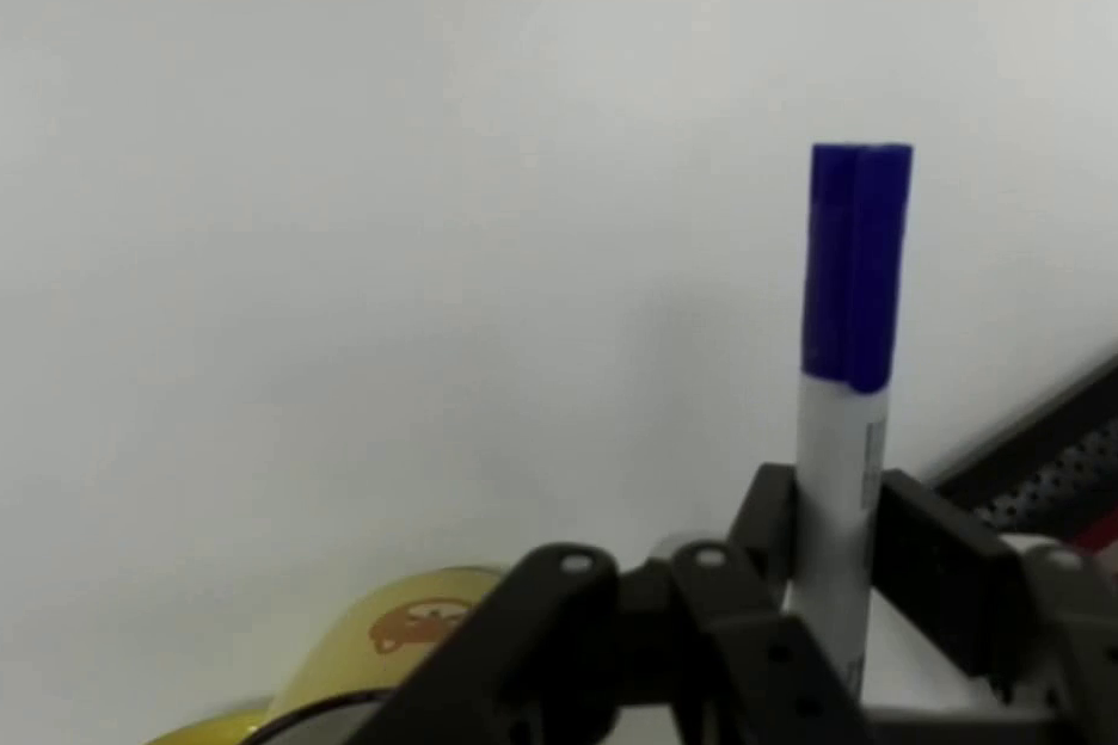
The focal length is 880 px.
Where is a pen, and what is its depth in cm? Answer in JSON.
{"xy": [847, 438], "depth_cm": 14.5}
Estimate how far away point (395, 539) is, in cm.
25.3
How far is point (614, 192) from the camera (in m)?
0.241
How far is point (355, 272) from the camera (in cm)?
23.7
